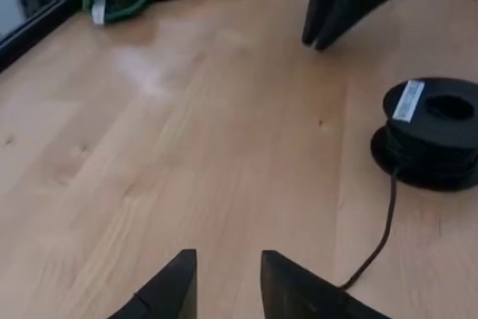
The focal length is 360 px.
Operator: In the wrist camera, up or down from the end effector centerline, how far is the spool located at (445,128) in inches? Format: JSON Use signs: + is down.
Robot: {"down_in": -1.1}
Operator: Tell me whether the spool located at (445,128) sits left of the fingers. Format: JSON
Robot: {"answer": false}
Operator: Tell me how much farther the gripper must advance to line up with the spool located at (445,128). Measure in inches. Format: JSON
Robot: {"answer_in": 3.8}
